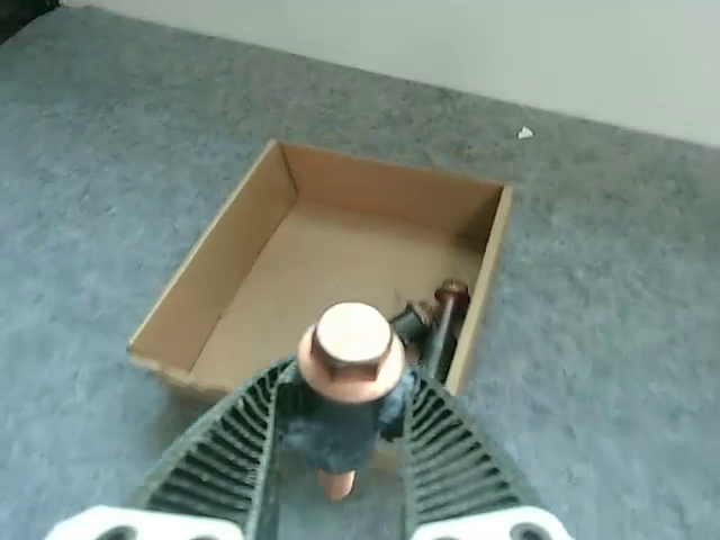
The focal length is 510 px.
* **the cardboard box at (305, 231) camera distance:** 33.1 cm.
